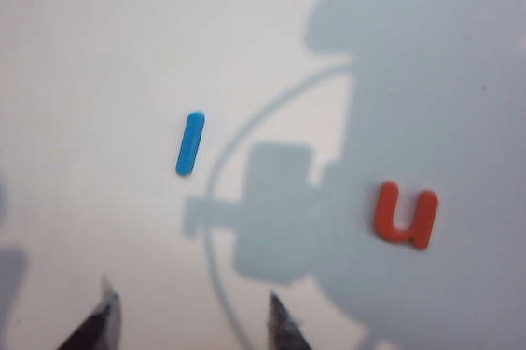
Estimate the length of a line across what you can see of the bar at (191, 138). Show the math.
Actual span ~ 3.2 cm
Opposite edges: (183, 175), (197, 112)
Apparent span = sqrt((197 - 183)**2 + (175 - 112)**2) = 65 px
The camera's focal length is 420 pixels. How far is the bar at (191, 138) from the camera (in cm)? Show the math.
Distance from the camera = focal length * actual span / apparent span = 420 * 3.2 / 65 = 20.7 cm
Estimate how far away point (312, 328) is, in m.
0.19
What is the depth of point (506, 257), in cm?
16.6
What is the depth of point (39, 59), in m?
0.24
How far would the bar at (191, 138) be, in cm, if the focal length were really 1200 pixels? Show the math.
Distance from the camera = focal length * actual span / apparent span = 1200 * 3.2 / 65 = 59.1 cm
